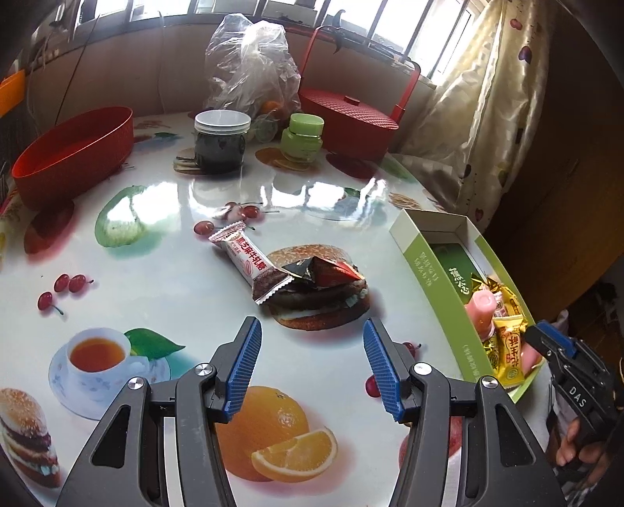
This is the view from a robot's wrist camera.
Report the depth value at point (180, 321). -> ~14.7 cm
Using depth, how far is point (480, 162) from point (337, 347)? -> ~69.0 cm
Distance of point (465, 83) relative to point (357, 155)? -> ~55.0 cm
How long would a straight line from point (180, 321) to point (432, 84) be? -> ~87.8 cm
whats closer to the camera point (465, 83) or point (289, 387) -> point (289, 387)
Between point (357, 155) and point (480, 162), which is at greater depth? -> point (480, 162)
Is point (337, 347) at less than 30 cm from the camera? Answer yes or no. -> yes
Work out how far point (432, 84) is from the camera's viewpoint. -> ~54.1 cm
